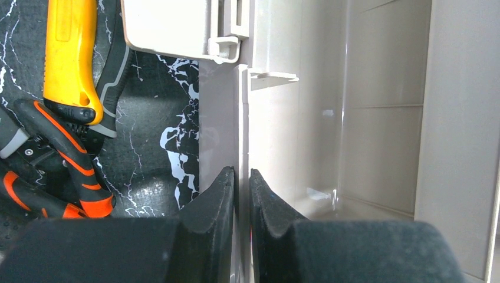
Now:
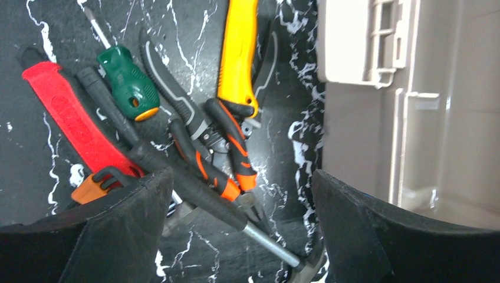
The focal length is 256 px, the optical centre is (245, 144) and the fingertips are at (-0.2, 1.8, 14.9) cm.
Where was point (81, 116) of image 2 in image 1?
out of view
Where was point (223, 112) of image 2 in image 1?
[40, 116]
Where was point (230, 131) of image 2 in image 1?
[55, 142]
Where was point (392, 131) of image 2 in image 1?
[238, 122]
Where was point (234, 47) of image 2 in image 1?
[60, 29]
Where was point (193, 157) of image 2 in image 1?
[1, 182]
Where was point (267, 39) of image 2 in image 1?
[116, 21]
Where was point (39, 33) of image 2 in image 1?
out of view
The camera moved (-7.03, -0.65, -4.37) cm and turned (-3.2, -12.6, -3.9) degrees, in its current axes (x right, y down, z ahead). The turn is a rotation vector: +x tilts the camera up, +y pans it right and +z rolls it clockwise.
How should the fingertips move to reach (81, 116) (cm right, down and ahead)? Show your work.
Same point in image 1: out of view, so can't triangulate
Depth: about 20.4 cm
Right of the camera: about -13.3 cm
Down from the camera: about -2.2 cm
From the fingertips = (right, down, depth) - fingertips = (-13.3, -2.2, 20.4) - (-0.2, 1.8, 14.9) = (-13.1, -4.0, 5.5) cm
Is that point where the fingertips would close? no
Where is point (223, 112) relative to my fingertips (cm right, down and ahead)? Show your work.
Same point in image 1: (40, 116)
Lens distortion: small
Without the rotation = (40, 116) rotated by (3.2, 12.6, 3.9) degrees = (121, 96)
Parallax in x = 121 - 223 = -102 px
Pixels from centre = 121 - 245 = -124 px
Depth = (focal length * move right - pixels from centre * move ahead) / parallax = (256 * (-7.03) - (-124) * (-4.37)) / (-102) = (-1799.68 - 541.88) / (-102) = -2341.56 / (-102) = 23.0 cm
Right of the camera = (x - centre x) * depth / focal length = (223 - 245) * 23.0 / 256 = -2.0 cm
Down from the camera = (y - centre y) * depth / focal length = (112 - 144) * 23.0 / 256 = -2.9 cm
From the fingertips = (right, down, depth) - fingertips = (-2.0, -2.9, 23.0) - (-0.2, 1.8, 14.9) = (-1.8, -4.7, 8.1) cm
Is that point where the fingertips would close? no
